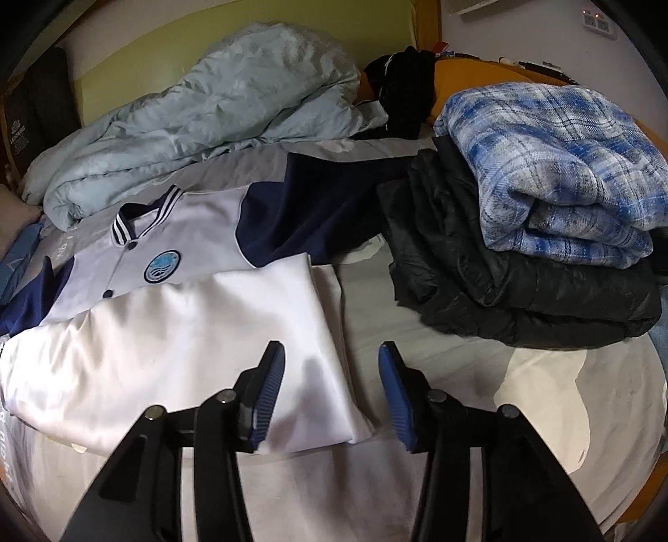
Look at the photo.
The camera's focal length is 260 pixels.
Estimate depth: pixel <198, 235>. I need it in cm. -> ~31.6 centimetres
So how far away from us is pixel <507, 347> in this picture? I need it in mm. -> ~158 millimetres
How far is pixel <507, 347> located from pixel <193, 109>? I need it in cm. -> ~78.6 centimetres
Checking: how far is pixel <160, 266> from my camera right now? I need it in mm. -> ~283 millimetres
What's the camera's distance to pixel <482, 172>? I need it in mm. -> ~115 millimetres
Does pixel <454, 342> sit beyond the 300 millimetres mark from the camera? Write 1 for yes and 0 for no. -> 0
